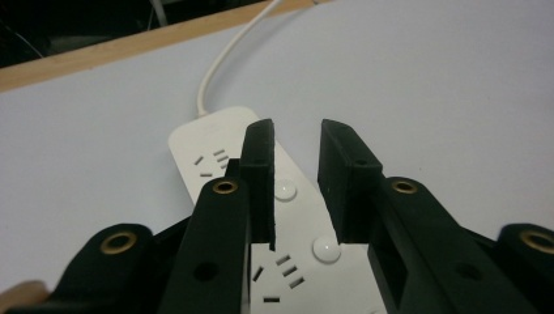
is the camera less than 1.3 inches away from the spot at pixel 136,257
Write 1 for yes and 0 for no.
0

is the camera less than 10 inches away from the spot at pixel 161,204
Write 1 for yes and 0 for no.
1

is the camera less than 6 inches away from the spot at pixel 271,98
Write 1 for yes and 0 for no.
0

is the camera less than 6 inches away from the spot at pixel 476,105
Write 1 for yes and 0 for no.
0

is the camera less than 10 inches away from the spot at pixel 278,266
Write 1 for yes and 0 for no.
1

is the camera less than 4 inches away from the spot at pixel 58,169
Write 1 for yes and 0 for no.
0

